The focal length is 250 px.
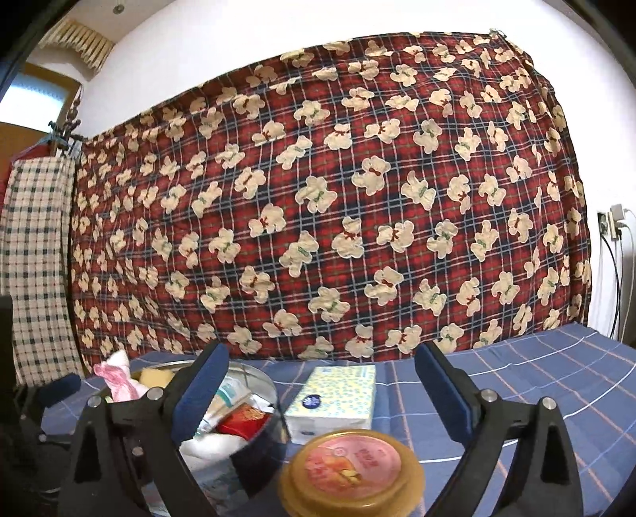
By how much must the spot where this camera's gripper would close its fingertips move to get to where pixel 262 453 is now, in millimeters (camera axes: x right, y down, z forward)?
(-54, 128, 46)

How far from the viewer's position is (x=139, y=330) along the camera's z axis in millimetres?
587

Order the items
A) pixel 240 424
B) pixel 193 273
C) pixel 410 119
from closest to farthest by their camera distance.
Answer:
pixel 240 424
pixel 410 119
pixel 193 273

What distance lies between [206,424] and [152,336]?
540mm

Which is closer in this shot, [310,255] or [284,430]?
[284,430]

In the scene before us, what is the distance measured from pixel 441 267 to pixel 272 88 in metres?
0.54

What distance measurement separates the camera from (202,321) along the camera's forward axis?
0.50 m

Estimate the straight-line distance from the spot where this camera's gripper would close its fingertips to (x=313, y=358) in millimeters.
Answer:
392

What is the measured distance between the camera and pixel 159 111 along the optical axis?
18.92 inches

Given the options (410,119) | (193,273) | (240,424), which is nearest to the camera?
(240,424)

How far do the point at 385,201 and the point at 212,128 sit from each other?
1.449ft

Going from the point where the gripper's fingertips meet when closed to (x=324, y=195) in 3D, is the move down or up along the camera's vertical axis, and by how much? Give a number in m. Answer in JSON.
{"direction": "up", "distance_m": 0.183}

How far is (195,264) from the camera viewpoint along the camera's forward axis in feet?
1.58

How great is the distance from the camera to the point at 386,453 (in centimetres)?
15.6

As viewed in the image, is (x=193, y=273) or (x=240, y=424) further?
(x=193, y=273)

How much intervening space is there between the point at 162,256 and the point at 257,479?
523 millimetres

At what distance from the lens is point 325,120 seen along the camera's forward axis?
450 millimetres

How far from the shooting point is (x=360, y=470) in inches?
5.54

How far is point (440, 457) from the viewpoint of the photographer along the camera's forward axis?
179 mm

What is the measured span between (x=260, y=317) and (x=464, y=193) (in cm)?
48.6

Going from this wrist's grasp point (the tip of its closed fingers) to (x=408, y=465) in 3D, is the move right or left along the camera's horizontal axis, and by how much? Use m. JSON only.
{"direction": "right", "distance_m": 0.067}

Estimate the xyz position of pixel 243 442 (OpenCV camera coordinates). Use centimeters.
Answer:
(-8.0, 17.5, 20.0)

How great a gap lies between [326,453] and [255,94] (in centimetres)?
64.1

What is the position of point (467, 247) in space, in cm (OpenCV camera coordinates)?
(29.8, -5.3, 43.1)

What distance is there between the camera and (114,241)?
0.52 meters

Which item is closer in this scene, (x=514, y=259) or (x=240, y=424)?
(x=240, y=424)

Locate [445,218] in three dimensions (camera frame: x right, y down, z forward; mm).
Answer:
(241, -108, 423)
